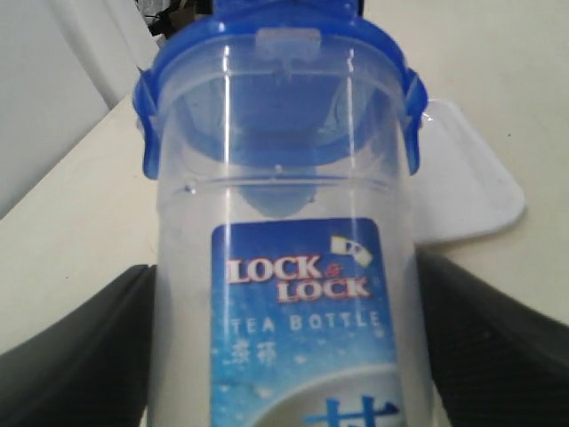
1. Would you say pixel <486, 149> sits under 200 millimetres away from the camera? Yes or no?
no
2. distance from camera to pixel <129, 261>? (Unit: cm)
about 34 centimetres
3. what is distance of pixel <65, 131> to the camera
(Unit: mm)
about 599 millimetres
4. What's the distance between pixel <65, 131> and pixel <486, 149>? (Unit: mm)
about 525 millimetres
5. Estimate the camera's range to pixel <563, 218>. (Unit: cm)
about 26 centimetres
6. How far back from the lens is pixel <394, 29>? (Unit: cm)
about 61 centimetres
